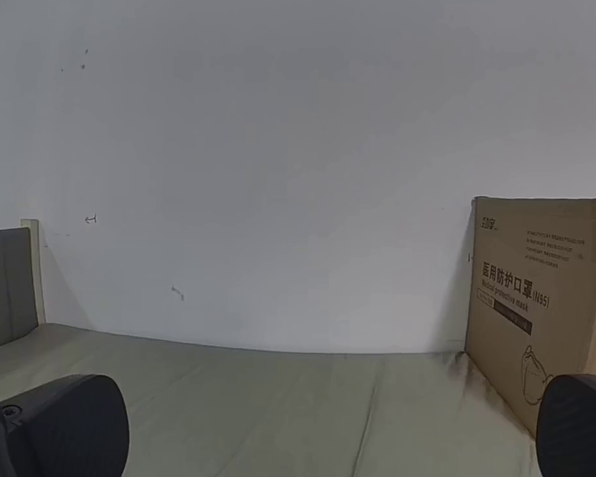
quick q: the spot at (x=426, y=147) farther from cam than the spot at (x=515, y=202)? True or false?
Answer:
true
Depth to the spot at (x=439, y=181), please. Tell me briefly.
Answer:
The spot at (x=439, y=181) lies at roughly 105.7 centimeters from the camera.
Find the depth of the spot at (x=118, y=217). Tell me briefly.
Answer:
The spot at (x=118, y=217) has a depth from the camera of 114.7 centimeters.
